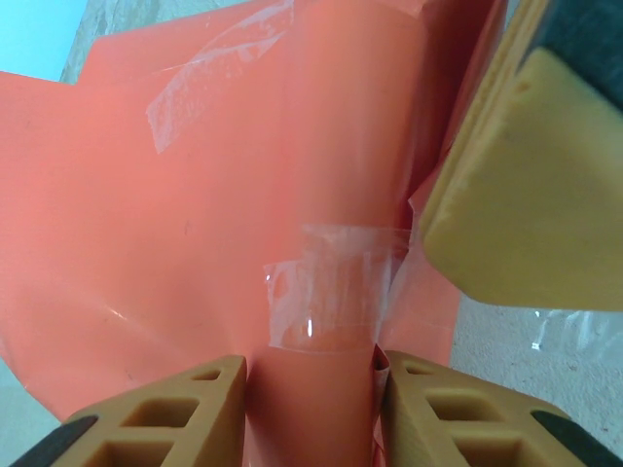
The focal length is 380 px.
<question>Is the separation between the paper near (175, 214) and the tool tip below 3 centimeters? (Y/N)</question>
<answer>N</answer>
